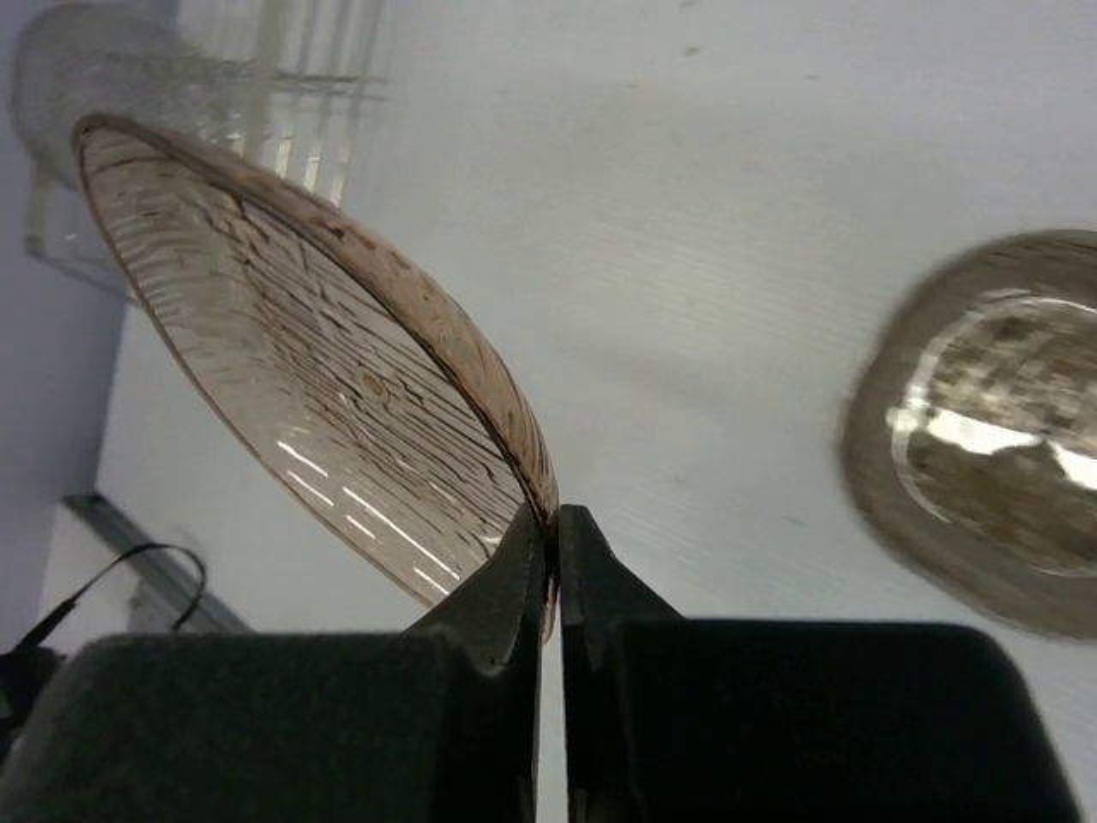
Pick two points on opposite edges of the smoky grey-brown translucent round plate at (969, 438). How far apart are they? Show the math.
Actual size ≈ 13.7 cm
Opposite edges: (968, 254), (968, 600)
Size in the image = 600 − 254 = 346 px
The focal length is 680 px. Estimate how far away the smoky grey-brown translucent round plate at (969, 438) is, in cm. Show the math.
Depth = focal length × actual size / size in the image = 680 × 13.7 / 346 = 26.9 cm
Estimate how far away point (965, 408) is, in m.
0.271
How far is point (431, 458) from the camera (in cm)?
17.8
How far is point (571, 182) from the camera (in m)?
0.401
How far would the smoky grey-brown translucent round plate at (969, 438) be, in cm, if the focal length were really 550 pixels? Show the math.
Depth = focal length × actual size / size in the image = 550 × 13.7 / 346 = 21.8 cm
